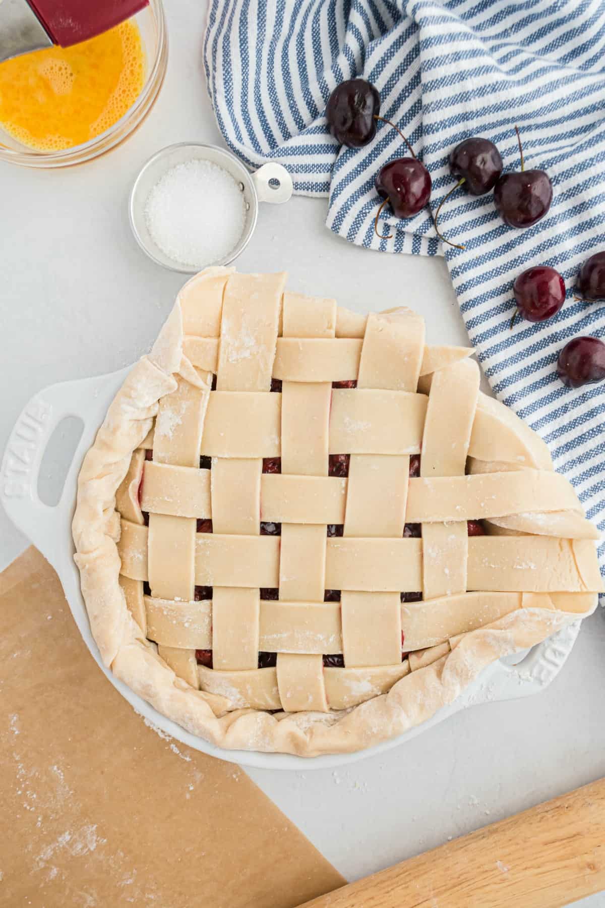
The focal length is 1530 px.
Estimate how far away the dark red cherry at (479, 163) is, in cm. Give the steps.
Edge pixels: (476, 137), (476, 196)
Actual size: about 2.8 cm
Apparent size = 196 - 137 = 59 px
Distance = focal length * actual size / apparent size = 1530 * 2.8 / 59 = 72.6 cm
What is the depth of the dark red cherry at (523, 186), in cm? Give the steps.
Edge pixels: (516, 127), (525, 229)
Actual size: about 4.8 cm
Apparent size = sqrt((525 - 516)^2 + (229 - 127)^2) = 102 px
Distance = focal length * actual size / apparent size = 1530 * 4.8 / 102 = 72.0 cm
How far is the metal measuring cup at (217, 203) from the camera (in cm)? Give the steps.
Edge pixels: (129, 198), (290, 198)
Actual size: about 7.8 cm
Apparent size = 290 - 129 = 161 px
Distance = focal length * actual size / apparent size = 1530 * 7.8 / 161 = 74.1 cm
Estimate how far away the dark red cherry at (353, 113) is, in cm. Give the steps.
Edge pixels: (352, 79), (352, 148)
Actual size: about 3.4 cm
Apparent size = 148 - 79 = 69 px
Distance = focal length * actual size / apparent size = 1530 * 3.4 / 69 = 75.4 cm
